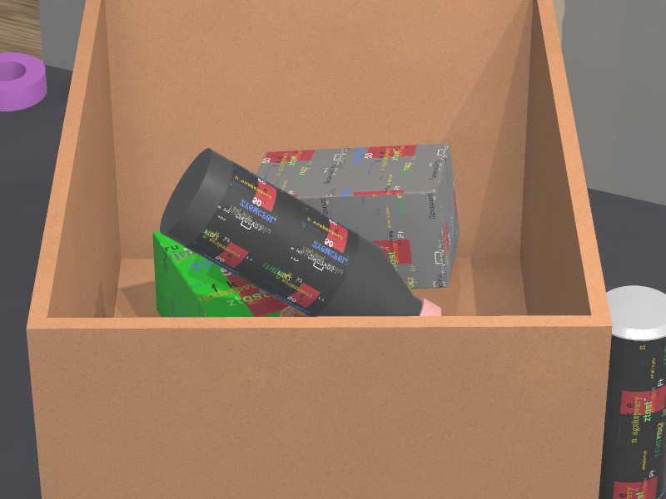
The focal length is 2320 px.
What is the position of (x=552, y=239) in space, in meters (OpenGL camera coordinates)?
(0.132, 0.006, -1.398)

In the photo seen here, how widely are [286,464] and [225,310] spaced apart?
0.25 metres

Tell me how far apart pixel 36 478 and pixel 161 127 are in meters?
0.27

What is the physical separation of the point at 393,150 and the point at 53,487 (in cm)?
35.6

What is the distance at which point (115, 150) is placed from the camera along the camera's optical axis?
62.27 inches

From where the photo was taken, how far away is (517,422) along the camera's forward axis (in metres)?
1.22

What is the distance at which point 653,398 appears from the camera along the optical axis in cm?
135.7

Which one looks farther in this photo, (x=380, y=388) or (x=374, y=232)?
(x=374, y=232)

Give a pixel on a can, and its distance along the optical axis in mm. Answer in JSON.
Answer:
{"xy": [635, 397], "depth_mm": 1354}

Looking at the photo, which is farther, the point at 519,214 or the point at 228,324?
the point at 519,214

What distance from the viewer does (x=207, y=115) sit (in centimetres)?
156.7

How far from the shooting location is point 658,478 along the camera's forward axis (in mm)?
1398

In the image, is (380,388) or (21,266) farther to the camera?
(21,266)

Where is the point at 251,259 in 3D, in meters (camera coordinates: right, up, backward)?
(-0.048, -0.006, -1.361)

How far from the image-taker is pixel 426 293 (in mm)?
1595

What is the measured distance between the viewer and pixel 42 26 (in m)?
2.18

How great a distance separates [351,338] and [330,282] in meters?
0.18

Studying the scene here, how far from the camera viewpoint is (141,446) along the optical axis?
1228 millimetres
